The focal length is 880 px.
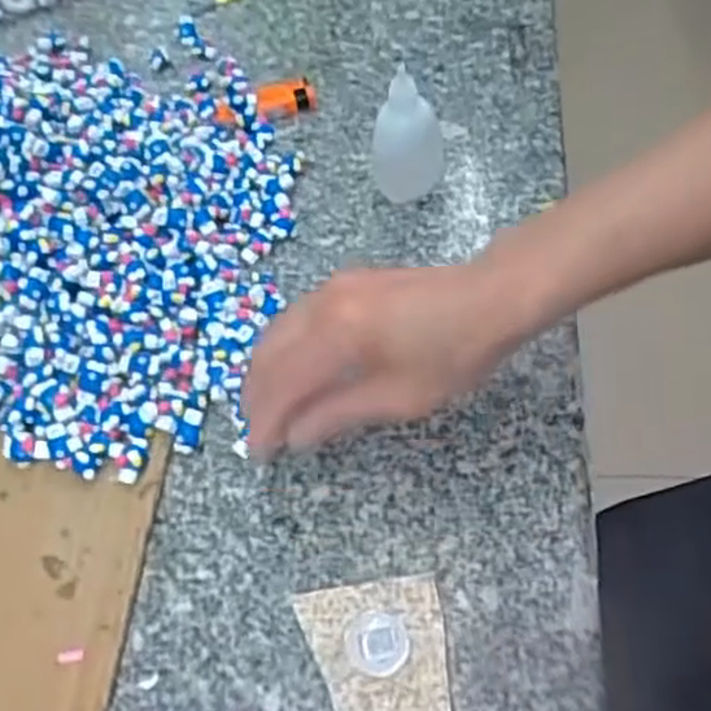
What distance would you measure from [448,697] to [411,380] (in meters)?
0.130

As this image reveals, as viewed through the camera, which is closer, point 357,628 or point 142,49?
point 357,628

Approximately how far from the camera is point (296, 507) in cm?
42.7

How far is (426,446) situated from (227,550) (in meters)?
0.108

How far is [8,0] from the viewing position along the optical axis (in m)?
0.703

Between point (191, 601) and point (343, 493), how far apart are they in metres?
0.086

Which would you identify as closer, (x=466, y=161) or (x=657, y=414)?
(x=466, y=161)

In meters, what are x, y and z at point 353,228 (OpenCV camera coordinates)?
(-0.001, -0.077, 0.528)

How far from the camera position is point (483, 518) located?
0.413 meters

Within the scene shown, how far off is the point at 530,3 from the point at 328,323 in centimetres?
39.3

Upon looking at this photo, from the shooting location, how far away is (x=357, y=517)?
0.421m

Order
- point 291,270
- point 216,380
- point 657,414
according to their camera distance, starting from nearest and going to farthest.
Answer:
point 216,380 < point 291,270 < point 657,414

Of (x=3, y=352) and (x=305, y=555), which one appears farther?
(x=3, y=352)

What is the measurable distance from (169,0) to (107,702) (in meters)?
0.544

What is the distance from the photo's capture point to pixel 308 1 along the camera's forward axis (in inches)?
26.51

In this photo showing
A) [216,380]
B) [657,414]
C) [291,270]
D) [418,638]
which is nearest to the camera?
[418,638]

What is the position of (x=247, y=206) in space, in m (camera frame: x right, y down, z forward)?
(-0.066, -0.091, 0.533)

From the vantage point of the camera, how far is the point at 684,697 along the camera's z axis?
0.454 metres

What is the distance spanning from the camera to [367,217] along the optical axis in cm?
53.2

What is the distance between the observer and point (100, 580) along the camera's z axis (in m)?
0.408

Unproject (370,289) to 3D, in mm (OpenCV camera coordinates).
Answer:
(6, -28, 368)

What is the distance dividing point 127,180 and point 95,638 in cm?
25.4

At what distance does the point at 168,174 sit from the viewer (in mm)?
523
